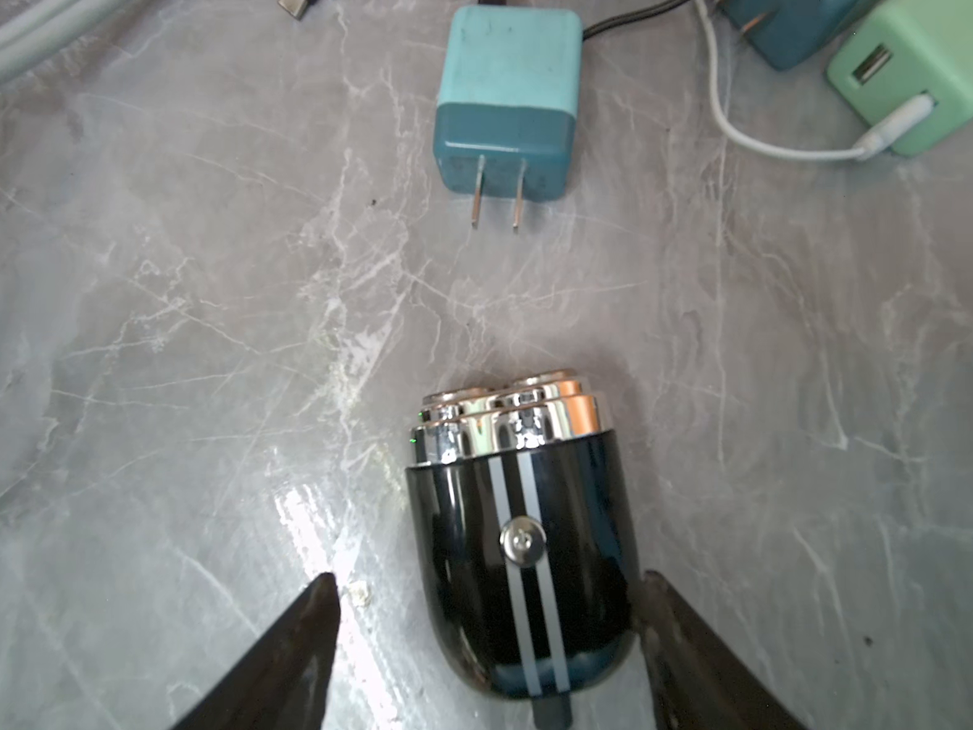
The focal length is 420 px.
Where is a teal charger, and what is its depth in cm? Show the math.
Position in the image: (507, 92)
Opposite edges: (438, 92), (578, 109)
Size in the image = sqrt((578 - 438)^2 + (109 - 92)^2) = 141 px
Physical size: about 4.1 cm
Distance from the camera = focal length * physical size / size in the image = 420 * 4.1 / 141 = 12.2 cm
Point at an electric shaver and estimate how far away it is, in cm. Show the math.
Position in the image: (524, 541)
Opposite edges: (420, 557), (628, 522)
Size in the image = sqrt((628 - 420)^2 + (557 - 522)^2) = 211 px
Physical size: about 5.2 cm
Distance from the camera = focal length * physical size / size in the image = 420 * 5.2 / 211 = 10.4 cm
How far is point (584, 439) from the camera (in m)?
0.101
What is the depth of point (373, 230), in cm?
14.4
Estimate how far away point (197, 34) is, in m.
0.161
